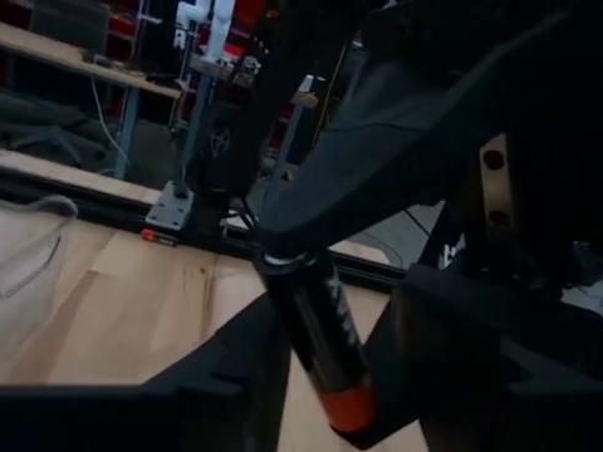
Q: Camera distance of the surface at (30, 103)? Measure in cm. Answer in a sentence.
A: I'd say 298.5 cm.
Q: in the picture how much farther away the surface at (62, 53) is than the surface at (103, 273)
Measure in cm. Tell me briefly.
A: About 195.7 cm.
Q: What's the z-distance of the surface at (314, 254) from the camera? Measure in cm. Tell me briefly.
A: Depth: 7.5 cm.
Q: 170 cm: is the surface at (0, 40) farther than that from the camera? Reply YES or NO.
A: YES
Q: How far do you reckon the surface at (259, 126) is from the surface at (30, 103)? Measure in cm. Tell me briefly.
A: Estimated: 326.0 cm.
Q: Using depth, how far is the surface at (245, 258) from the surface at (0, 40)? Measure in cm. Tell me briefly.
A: About 254.2 cm, straight-line.
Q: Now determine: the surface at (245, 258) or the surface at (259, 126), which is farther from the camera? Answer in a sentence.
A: The surface at (245, 258) is the farther one.
